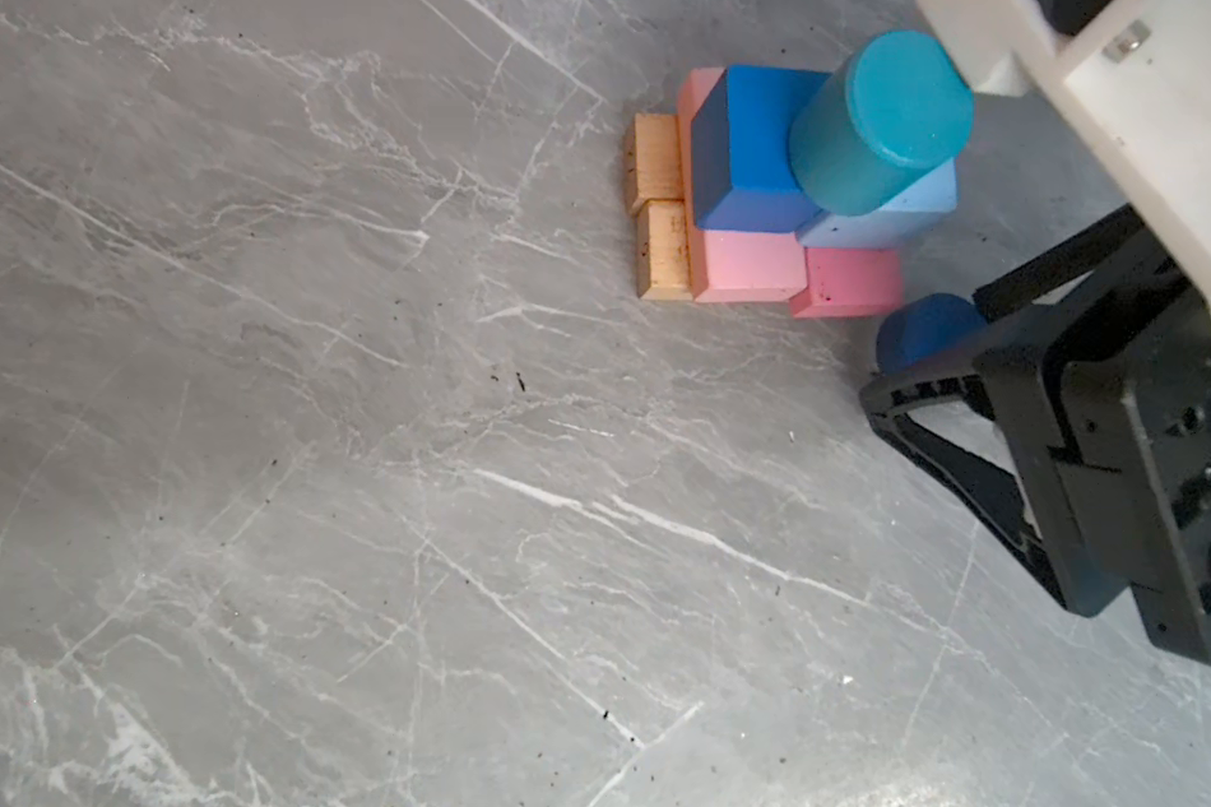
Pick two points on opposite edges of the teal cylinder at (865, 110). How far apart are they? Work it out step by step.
Actual size ≈ 2.8 cm
Edges: (838, 70), (914, 183)
Apparent size = √((914 − 838)² + (183 − 70)²) = 136 px
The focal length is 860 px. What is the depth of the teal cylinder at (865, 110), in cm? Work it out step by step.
Depth = focal length × actual size ÷ apparent size = 860 × 2.8 ÷ 136 = 17.7 cm
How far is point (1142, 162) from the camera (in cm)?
15.7
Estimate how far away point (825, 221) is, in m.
0.221
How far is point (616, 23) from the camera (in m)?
0.272
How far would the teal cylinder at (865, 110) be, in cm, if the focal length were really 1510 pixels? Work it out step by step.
Depth = focal length × actual size ÷ apparent size = 1510 × 2.8 ÷ 136 = 31.1 cm
